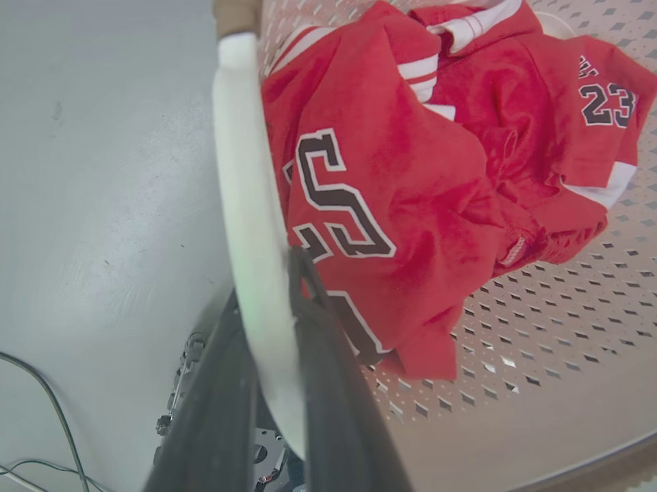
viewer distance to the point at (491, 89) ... 0.236 m
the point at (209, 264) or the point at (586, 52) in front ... the point at (586, 52)
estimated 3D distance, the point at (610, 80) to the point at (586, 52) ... 0.026 m
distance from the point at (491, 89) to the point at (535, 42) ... 0.047 m
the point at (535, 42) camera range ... 0.238 m
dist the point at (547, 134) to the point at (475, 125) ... 0.054 m
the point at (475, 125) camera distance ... 0.236 m
